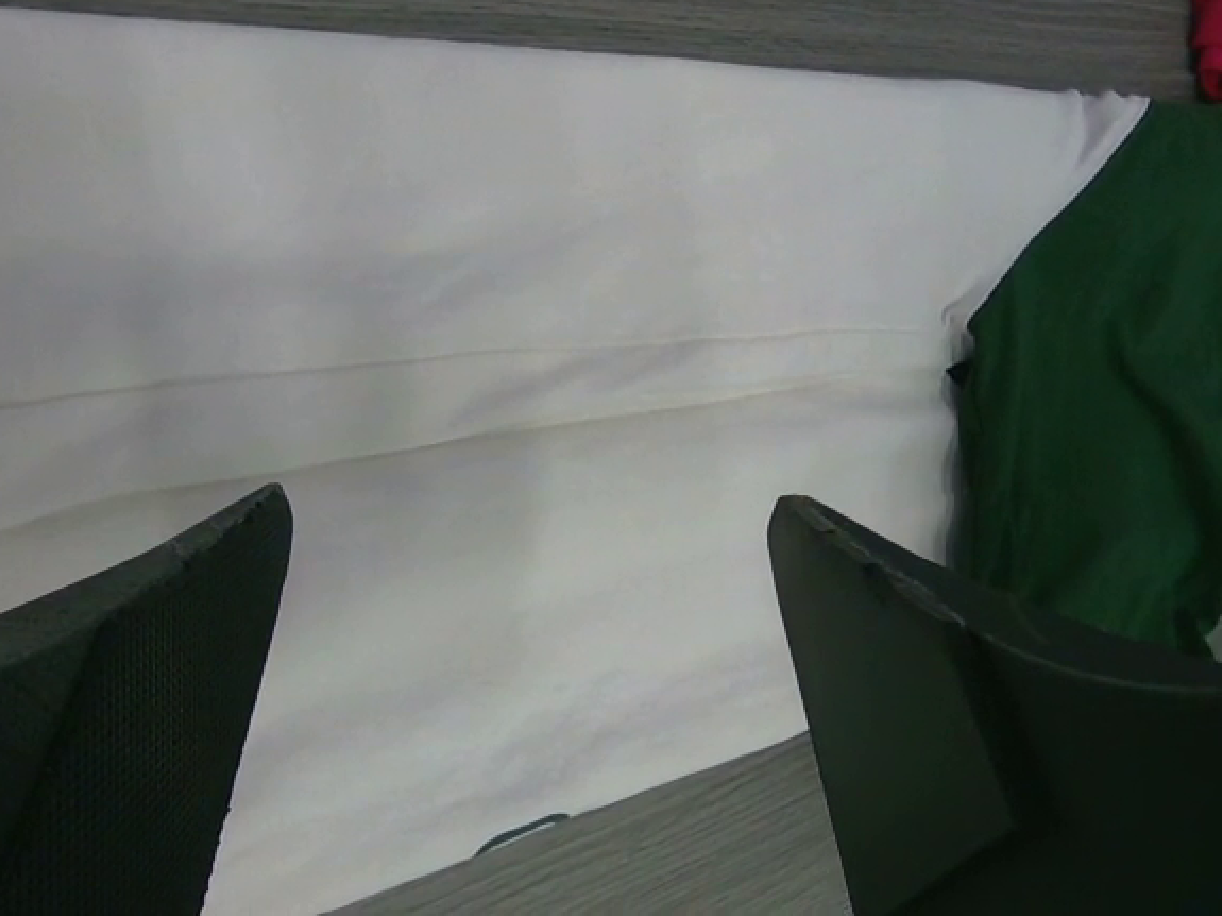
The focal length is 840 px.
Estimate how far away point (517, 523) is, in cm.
24.1
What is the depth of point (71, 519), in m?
0.191
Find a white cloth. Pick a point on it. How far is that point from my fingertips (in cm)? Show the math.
Where the fingertips would meet: pixel (537, 513), depth ~ 14.9 cm
White cloth: pixel (662, 294), depth ~ 26.5 cm
Forward = object depth - fingertip depth = 26.5 - 14.9 = 11.6 cm
Right of the fingertips ~ 3.7 cm
Down from the fingertips ~ -5.5 cm
Total distance = sqrt(forward**2 + right**2 + down**2) = sqrt(11.6**2 + 3.7**2 + (-5.5)**2) = 13.4 cm
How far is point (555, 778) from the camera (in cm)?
24.1
